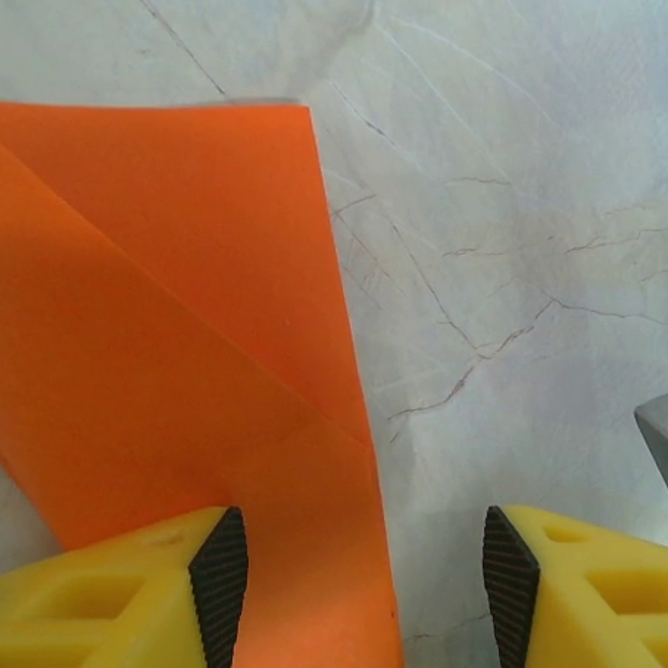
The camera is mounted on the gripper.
Project the fingertip-to-orange paper sheet near (x=119, y=292) vector onto the approach axis: how long is it (centimetres)? Answer in JSON.
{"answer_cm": 0.8}
how far left right up down to get on the orange paper sheet near (x=119, y=292)
(in centimetres) Answer in JSON. Positive means left and up.
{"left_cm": 3.5, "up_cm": 3.9}
